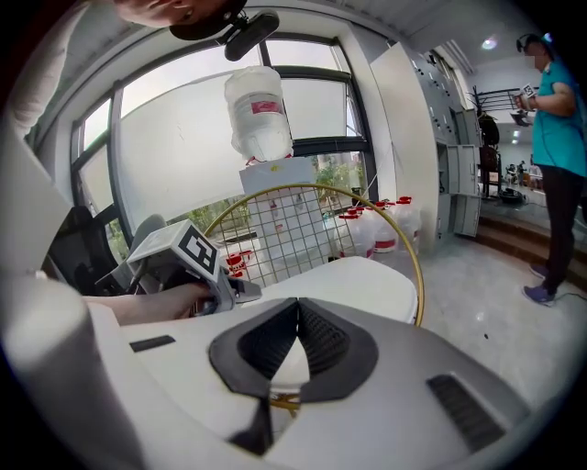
Q: Nearer to camera: the surface at column 215, row 231, or the surface at column 195, row 237? Tell me briefly.
A: the surface at column 195, row 237
Q: distance the surface at column 215, row 231 and the surface at column 215, row 209
Roughly is fine. Tell me briefly.
A: My estimate is 8in.
Q: What is the distance between the surface at column 404, row 138 and the surface at column 195, row 274, measured point to point? Roughly is fine. Tell me briefly.
A: Roughly 58in.
Q: What distance separates the surface at column 199, row 169 from the camera? Roughly is fine. Tell me briefly.
A: The depth is 39in.
Q: For this image, determine the depth of the surface at column 215, row 209. Roughly is fine. Tell me briefly.
A: It's about 46in away.
